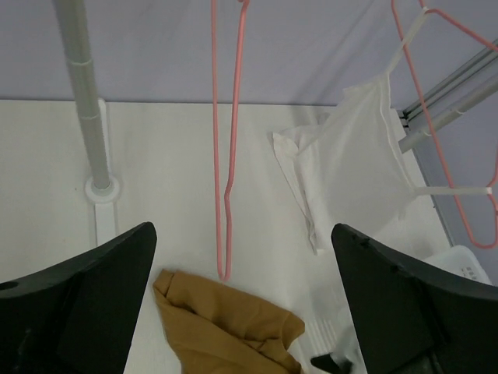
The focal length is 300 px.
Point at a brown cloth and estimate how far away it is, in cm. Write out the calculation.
Location: (223, 330)
Edges: (163, 322), (303, 322)
Apparent size = 303 - 163 = 140 px
True size ≈ 25.1 cm
Distance = focal length × true size / apparent size = 300 × 25.1 / 140 = 53.8 cm
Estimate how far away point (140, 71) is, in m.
0.554
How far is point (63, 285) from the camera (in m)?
0.075
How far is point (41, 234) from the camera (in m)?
0.492
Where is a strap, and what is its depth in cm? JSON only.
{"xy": [419, 21], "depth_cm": 43.3}
